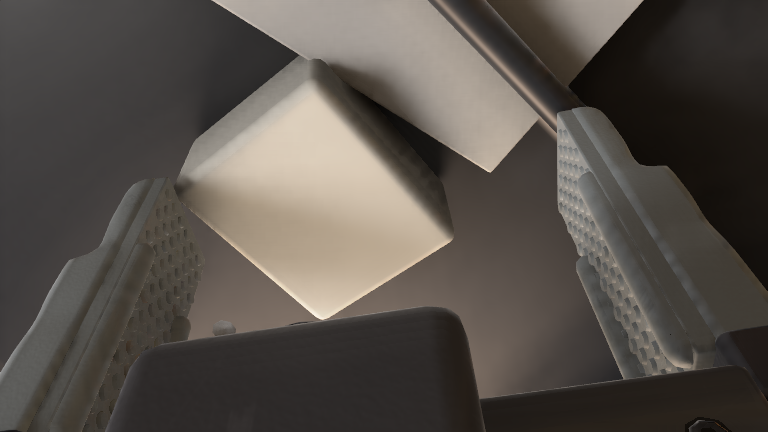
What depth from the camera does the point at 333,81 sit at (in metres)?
0.152

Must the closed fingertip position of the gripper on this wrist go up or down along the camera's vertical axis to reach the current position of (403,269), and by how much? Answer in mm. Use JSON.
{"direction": "down", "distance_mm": 21}

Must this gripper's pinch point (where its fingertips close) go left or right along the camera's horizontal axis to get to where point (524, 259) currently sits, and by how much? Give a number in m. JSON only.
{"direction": "right", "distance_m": 0.052}

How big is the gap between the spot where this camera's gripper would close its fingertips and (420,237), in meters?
0.021

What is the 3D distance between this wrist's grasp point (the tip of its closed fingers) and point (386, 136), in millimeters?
17

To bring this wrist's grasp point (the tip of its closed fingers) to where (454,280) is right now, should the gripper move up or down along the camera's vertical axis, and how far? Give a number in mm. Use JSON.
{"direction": "down", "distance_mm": 29}

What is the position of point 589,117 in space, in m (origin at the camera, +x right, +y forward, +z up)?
(0.046, 0.140, 0.022)

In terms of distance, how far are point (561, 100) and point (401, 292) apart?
0.319 ft

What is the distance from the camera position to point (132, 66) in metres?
0.168

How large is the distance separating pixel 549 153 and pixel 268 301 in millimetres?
107

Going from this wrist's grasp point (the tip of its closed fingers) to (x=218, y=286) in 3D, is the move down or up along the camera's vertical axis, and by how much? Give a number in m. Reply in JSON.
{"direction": "down", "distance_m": 0.031}

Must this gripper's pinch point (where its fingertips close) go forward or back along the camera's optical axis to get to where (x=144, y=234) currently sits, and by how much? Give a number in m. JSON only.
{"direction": "back", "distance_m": 0.023}

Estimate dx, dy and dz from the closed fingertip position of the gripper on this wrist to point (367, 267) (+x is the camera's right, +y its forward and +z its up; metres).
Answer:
(-0.001, 0.015, -0.021)

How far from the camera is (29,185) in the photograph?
0.187 meters

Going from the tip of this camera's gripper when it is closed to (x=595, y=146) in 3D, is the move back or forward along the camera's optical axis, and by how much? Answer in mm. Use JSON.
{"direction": "back", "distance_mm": 27}

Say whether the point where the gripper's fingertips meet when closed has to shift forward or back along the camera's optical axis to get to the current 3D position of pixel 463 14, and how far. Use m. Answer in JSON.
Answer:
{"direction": "back", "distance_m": 0.025}

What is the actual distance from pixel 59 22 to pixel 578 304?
18.7 centimetres

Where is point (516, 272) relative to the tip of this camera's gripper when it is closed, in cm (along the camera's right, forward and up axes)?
(5.0, 5.8, -2.6)

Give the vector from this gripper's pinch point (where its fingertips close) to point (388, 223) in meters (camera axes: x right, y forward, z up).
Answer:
(0.005, 0.007, -0.008)

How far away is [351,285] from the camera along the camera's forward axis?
6.95 inches
